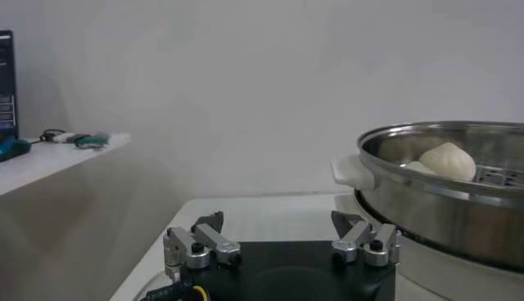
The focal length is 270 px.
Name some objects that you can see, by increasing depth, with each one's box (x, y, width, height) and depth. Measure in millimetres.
1. metal steamer pot: [332, 121, 192, 151], 222 mm
2. white steamed bun: [404, 161, 32, 14], 340 mm
3. white steamed bun: [419, 142, 57, 39], 388 mm
4. green and gray object: [74, 133, 35, 16], 524 mm

